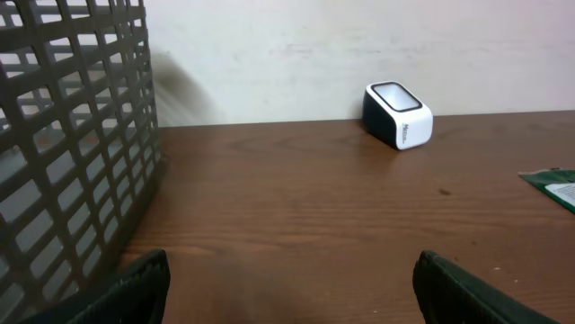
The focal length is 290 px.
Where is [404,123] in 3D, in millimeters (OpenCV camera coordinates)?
(194, -64, 489)

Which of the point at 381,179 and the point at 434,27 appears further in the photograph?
the point at 434,27

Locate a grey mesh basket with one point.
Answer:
(62, 154)

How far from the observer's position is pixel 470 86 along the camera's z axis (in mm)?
633

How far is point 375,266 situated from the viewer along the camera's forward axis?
301 millimetres

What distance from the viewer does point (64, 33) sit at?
19.3cm

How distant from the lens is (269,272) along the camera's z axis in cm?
29.5

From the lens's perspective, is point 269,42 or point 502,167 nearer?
point 502,167

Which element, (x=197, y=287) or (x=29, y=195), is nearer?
(x=29, y=195)

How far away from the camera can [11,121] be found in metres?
0.15

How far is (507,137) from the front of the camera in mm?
564

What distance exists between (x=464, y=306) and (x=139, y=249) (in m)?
0.33

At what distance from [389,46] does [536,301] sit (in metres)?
0.47

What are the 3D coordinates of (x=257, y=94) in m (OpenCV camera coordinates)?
(-0.065, -0.136, 0.592)

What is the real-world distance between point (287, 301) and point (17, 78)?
0.25 meters

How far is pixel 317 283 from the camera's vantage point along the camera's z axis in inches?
11.18

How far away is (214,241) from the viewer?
330 millimetres

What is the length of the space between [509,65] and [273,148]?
1.769ft
